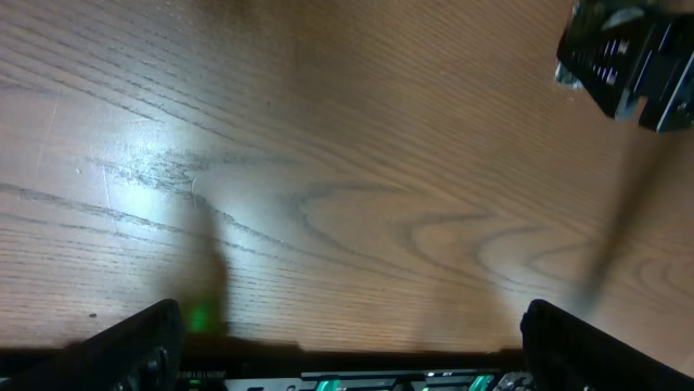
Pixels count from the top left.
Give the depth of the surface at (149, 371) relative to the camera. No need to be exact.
Around 8 cm.
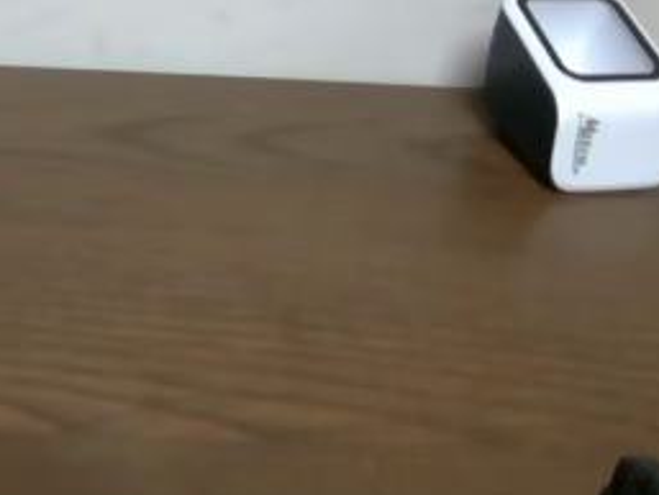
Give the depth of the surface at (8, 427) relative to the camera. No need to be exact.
Around 30 cm.
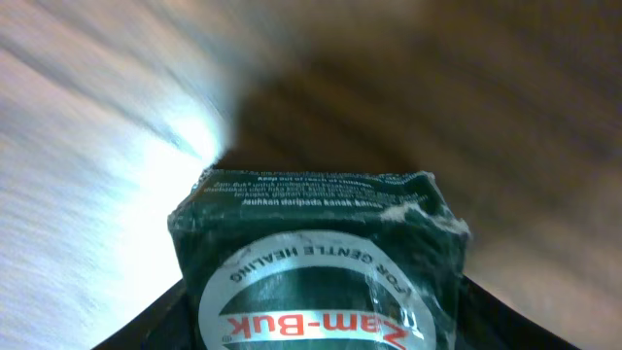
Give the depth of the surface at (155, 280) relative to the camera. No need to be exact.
Around 10 cm.
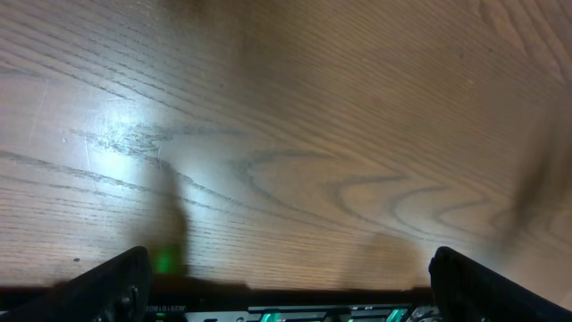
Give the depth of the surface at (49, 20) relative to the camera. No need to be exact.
Around 18 cm.
